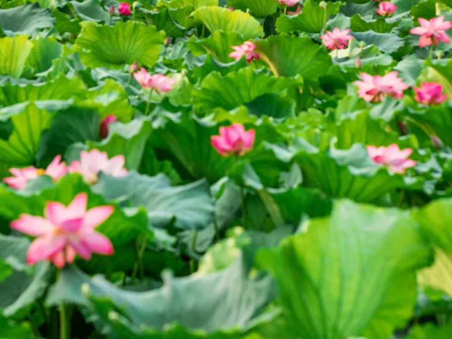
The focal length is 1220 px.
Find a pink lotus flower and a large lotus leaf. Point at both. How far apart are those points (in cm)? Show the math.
Pink lotus flower: at (65, 232), depth ≈ 279.3 cm
Large lotus leaf: at (183, 315), depth ≈ 275.3 cm
Gap across the image ≈ 32.5 cm
Depth gap = 279.3 − 275.3 = 4.0 cm
Straight-line distance = √(gap across the image² + depth gap²) = √(32.5² + 4.0²) = 32.7 cm
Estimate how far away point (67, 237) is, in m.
2.79
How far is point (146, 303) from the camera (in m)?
2.75
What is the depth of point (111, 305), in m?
2.70
